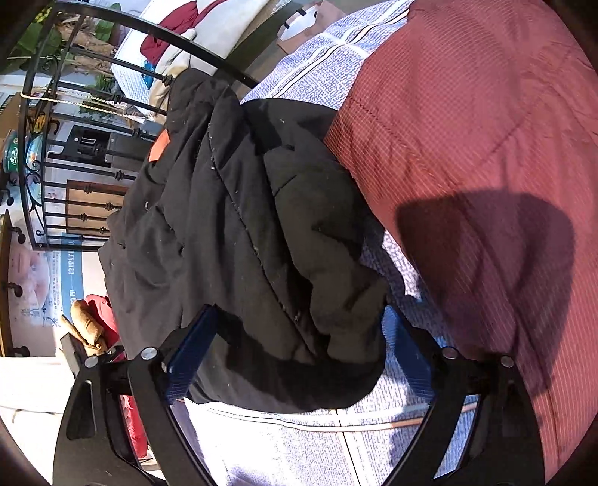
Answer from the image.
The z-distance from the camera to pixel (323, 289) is 4.1 inches.
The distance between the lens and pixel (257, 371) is 4.2 inches.
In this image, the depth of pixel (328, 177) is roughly 4.6 inches.
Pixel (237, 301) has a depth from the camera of 4.6 inches.
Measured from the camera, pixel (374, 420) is 4.5 inches away.
